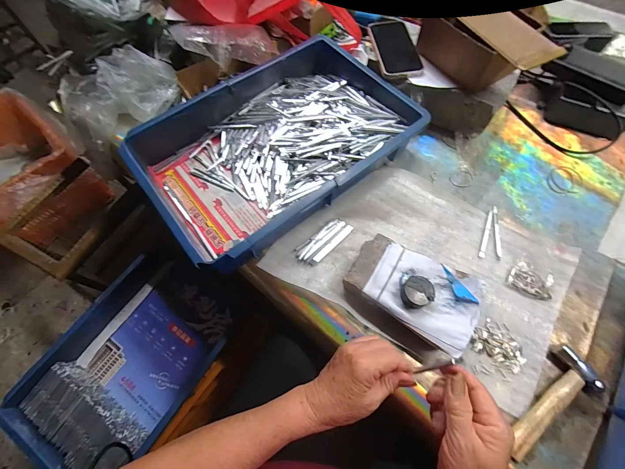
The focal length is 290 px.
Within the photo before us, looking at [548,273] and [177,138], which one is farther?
[177,138]

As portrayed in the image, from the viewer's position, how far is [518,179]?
0.50m

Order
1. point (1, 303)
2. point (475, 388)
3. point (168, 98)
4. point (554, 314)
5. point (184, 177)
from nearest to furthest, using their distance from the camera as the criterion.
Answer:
point (475, 388) → point (554, 314) → point (184, 177) → point (168, 98) → point (1, 303)

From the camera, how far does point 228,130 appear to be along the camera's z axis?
1.708 feet

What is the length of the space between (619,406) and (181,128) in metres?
0.73

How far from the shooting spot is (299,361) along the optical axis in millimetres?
457

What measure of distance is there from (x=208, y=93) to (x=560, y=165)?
626 millimetres

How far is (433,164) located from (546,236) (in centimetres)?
20.4

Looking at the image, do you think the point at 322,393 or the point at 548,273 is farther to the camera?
the point at 548,273

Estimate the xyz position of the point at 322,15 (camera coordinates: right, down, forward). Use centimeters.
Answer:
(2.2, -48.4, 63.6)

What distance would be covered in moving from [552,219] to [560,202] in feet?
0.13

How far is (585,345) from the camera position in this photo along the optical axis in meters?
0.38

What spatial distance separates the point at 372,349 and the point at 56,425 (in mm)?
624

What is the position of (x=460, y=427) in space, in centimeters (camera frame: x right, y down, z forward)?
(12.6, 16.4, 24.4)

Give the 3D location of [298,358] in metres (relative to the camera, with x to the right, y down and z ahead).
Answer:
(-0.023, 0.198, 0.459)

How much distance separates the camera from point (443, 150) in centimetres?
52.2

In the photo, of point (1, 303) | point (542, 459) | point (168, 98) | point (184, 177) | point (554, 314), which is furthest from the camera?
point (1, 303)

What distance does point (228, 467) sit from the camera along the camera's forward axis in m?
0.26

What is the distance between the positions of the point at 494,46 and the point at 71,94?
760mm

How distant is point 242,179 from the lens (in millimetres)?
494

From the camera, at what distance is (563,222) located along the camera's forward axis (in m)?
0.46

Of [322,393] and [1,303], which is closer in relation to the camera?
[322,393]

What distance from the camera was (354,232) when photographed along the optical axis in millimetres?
461
